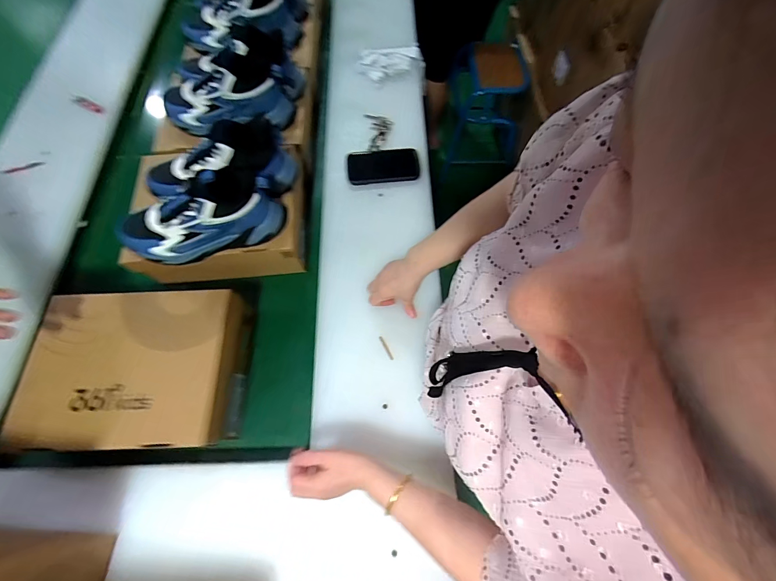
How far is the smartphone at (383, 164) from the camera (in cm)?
77.8
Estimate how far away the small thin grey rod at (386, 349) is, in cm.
62.2
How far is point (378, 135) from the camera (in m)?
0.82
